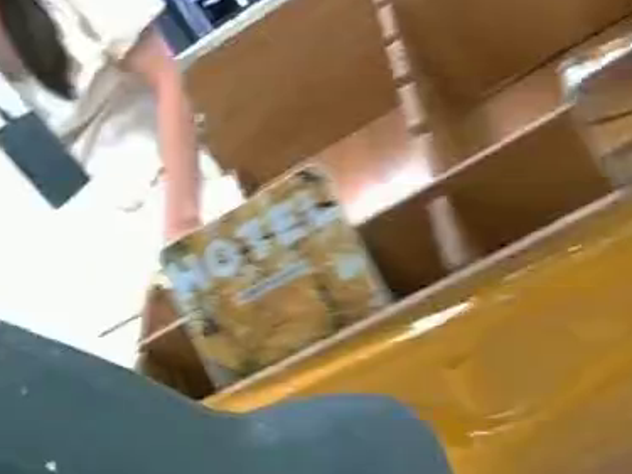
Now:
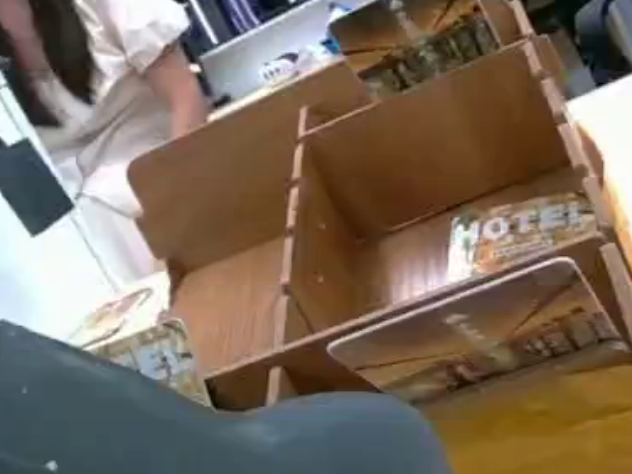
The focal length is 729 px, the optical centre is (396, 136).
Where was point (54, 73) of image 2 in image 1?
[32, 75]
